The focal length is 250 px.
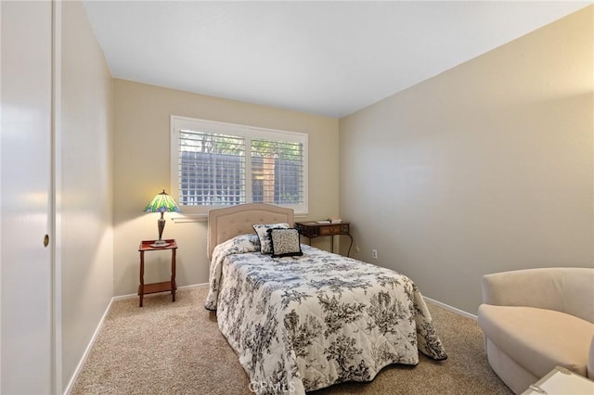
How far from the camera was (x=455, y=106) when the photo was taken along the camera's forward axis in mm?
2721

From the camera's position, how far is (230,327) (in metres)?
2.14

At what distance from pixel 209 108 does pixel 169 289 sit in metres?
2.40

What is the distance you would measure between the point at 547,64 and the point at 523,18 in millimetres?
424

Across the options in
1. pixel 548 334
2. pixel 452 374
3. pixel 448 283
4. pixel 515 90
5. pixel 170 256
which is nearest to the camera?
pixel 548 334

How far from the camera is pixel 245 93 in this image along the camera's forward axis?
134 inches

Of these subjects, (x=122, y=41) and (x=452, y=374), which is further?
(x=122, y=41)

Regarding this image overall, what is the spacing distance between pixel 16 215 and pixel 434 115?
3.47m

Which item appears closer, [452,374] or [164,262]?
[452,374]

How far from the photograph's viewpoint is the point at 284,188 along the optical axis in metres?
4.09

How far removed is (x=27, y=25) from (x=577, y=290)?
339 centimetres

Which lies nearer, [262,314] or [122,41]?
[262,314]

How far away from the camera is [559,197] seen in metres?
2.02

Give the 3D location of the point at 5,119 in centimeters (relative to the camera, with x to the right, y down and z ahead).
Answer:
(-108, -29, 94)

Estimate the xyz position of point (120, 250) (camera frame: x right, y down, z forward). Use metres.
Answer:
(-2.11, 0.64, 3.04)

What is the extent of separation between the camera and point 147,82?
313cm

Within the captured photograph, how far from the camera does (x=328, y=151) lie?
446cm

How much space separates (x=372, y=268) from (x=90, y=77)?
282cm

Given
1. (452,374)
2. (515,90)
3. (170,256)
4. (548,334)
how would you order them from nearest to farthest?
(548,334) < (452,374) < (515,90) < (170,256)

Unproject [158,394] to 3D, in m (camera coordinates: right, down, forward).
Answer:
(-0.86, 1.22, 1.57)

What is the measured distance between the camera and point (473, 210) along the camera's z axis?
256 centimetres

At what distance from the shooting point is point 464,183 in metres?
2.64

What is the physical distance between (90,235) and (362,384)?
235cm
